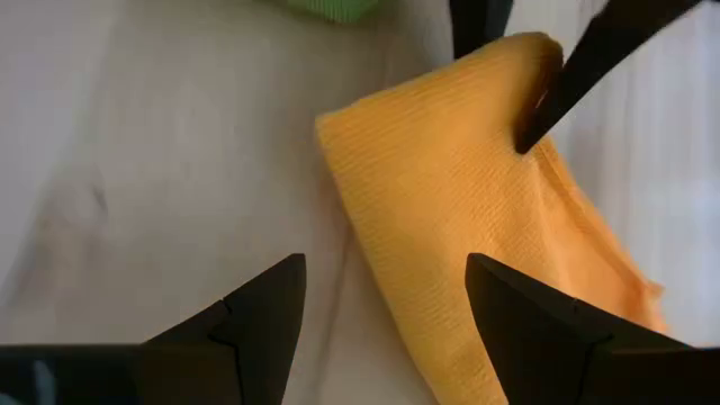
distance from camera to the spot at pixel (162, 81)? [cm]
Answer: approximately 11 centimeters
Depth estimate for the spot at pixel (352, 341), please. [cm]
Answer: approximately 13 centimeters
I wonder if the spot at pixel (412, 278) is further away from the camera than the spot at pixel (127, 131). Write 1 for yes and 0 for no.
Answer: 1
